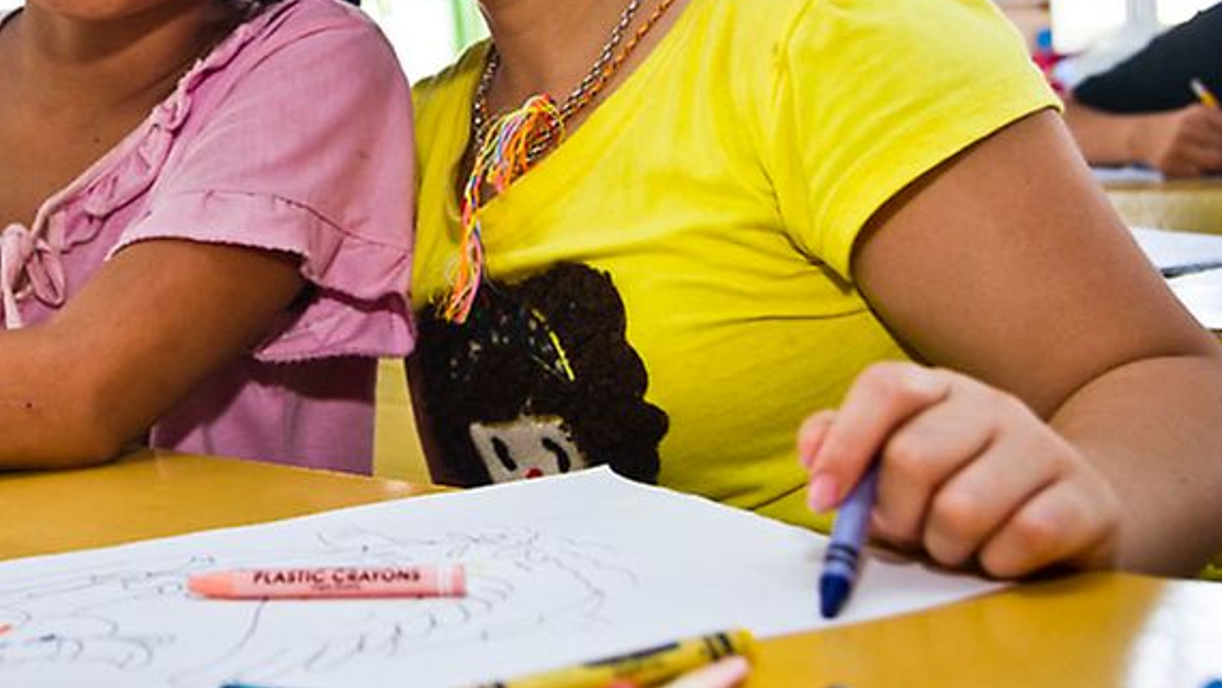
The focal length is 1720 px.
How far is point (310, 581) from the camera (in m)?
0.584
